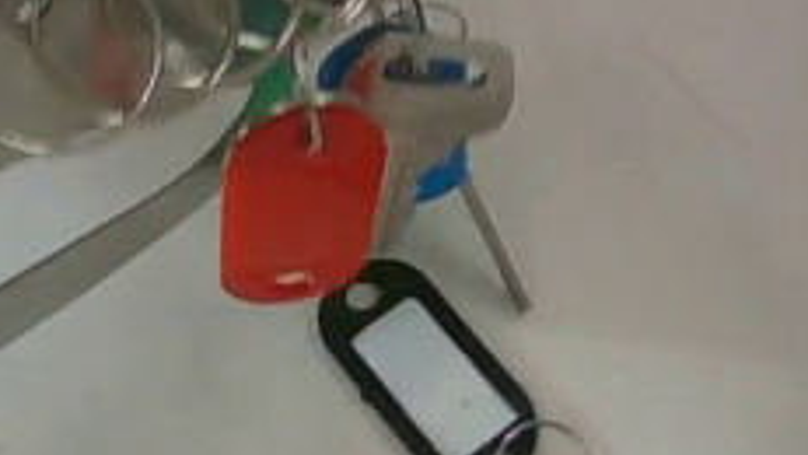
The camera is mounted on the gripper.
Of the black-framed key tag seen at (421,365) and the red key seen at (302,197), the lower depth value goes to the red key.
